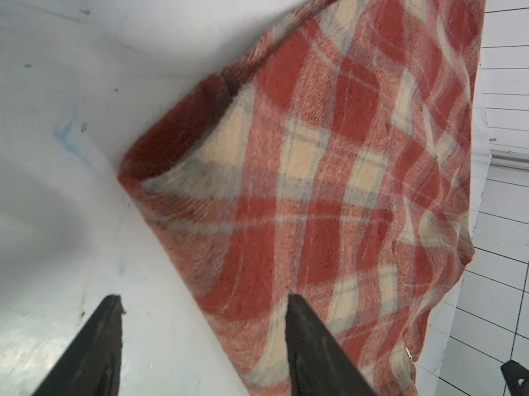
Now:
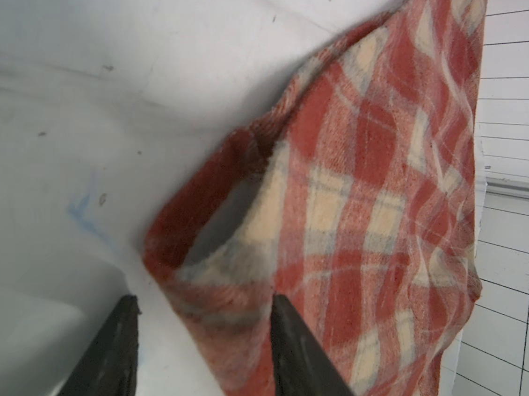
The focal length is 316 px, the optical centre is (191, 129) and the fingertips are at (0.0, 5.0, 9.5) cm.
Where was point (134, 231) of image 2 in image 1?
[113, 157]
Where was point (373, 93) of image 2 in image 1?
[354, 52]
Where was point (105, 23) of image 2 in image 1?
out of view
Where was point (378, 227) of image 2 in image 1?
[359, 182]
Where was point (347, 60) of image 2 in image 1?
[324, 17]
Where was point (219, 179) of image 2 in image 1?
[192, 119]
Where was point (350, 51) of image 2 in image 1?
[328, 9]
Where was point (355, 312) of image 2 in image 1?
[332, 256]
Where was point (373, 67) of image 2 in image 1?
[355, 26]
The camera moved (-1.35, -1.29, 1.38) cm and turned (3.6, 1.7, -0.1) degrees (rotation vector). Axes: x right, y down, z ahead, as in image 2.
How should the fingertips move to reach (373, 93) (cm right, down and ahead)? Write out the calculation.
Same point in image 1: (354, 52)
Lens distortion: small
Without the rotation = (354, 52) rotated by (-3.6, -1.7, 0.1) degrees = (340, 74)
Disparity in x = 340 - 373 = -33 px
Pixels from centre = 340 - 191 = 149 px
Depth = (focal length × move right - pixels from centre × move ahead) / disparity = (316 × (-1.35) - 149 × 1.38) / (-33) = (-426.6 - 205.62) / (-33) = -632.22 / (-33) = 19.2 cm
Right of the camera = (x - centre x) × depth / focal length = (373 - 191) × 19.2 / 316 = 11.1 cm
Down from the camera = (y - centre y) × depth / focal length = (93 - 129) × 19.2 / 316 = -2.2 cm
From the fingertips = (right, down, depth) - fingertips = (11.1, -2.2, 19.2) - (0.0, 5.0, 9.5) = (11.1, -7.2, 9.7) cm
Would closing now pinch that exact spot? no
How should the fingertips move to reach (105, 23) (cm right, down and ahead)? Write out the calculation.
Same point in image 1: out of view, so can't triangulate
Depth ≈ 8.6 cm
Right of the camera ≈ -2.3 cm
Down from the camera ≈ -2.7 cm
From the fingertips = (right, down, depth) - fingertips = (-2.3, -2.7, 8.6) - (0.0, 5.0, 9.5) = (-2.3, -7.7, -0.9) cm
Would closing now pinch that exact spot? no
